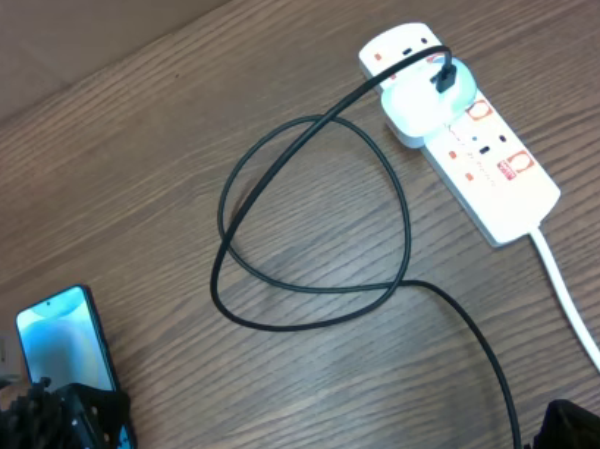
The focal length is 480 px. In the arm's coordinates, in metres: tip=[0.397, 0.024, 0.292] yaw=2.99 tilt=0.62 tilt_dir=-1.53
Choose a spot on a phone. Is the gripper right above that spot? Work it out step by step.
Phone: pixel (59, 329)
Going straight down, the gripper lands at: (363, 356)
Error right in the image ≈ -0.260 m
Error up in the image ≈ 0.020 m
Image right, in the arm's axes = (cos(yaw), sin(yaw)) = (cos(2.99), sin(2.99)) = (-0.989, 0.151)
Image up, in the arm's axes = (-sin(yaw), cos(yaw)) = (-0.151, -0.989)
Move = error right · image right + error up · image up = -0.260 · (-0.989, 0.151) + 0.020 · (-0.151, -0.989) = (0.254, -0.059) m
Goal = tip + move = (0.397, 0.024) + (0.254, -0.059) = (0.651, -0.035) m
Length of the move = √(0.254² + (-0.059)²) = 0.261 m
Lined up (within 0.02 m)? 0.261 ≥ 0.02, so no
